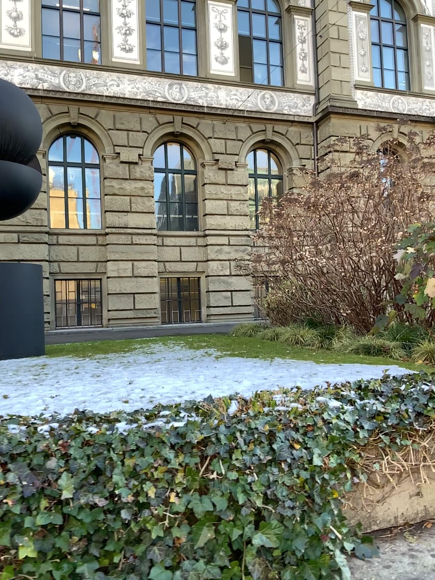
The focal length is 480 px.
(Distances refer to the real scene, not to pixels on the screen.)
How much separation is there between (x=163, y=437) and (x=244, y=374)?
2.28 meters

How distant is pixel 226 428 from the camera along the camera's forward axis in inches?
78.8

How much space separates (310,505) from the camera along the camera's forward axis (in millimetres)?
1844

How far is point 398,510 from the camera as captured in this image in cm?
225

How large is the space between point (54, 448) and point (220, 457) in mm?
615

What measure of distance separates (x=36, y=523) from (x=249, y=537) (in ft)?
2.40

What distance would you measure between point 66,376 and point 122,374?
1.66 feet

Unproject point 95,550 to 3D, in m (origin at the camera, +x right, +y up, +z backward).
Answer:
(-0.41, -0.91, -1.64)

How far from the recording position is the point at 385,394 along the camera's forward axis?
7.98 feet

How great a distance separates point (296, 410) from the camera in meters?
2.19

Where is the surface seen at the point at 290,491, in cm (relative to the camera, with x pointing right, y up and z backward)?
(28, -79, -183)

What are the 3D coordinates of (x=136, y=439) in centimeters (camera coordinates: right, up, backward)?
(-31, -61, -188)

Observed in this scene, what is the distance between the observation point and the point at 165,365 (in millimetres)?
4840

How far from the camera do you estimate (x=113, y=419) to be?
2020 mm

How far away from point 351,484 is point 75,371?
3.15 m

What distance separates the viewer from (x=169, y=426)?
200 cm

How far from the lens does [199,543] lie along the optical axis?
1.72 meters
